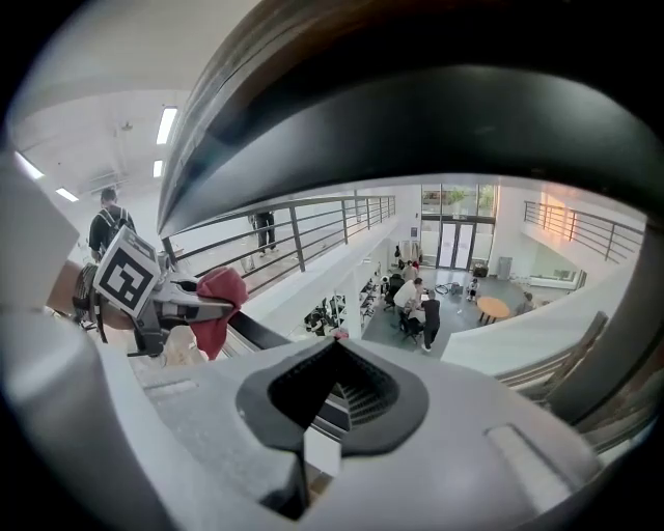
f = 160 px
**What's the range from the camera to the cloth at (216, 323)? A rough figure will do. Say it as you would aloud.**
twenty-one centimetres

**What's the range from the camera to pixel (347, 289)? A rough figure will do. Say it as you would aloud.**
three hundred eighteen centimetres

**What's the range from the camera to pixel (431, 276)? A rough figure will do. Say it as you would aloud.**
six hundred fifty-one centimetres

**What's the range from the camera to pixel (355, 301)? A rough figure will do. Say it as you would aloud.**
three hundred twenty-five centimetres

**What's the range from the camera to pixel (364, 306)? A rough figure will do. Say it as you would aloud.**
four hundred six centimetres

